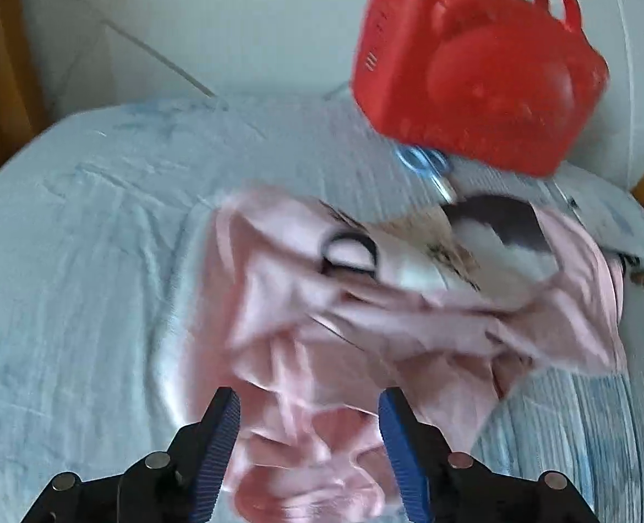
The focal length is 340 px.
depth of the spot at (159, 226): 0.27 m
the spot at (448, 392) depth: 0.19 m
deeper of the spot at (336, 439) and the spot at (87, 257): the spot at (87, 257)
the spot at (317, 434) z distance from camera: 0.16 m
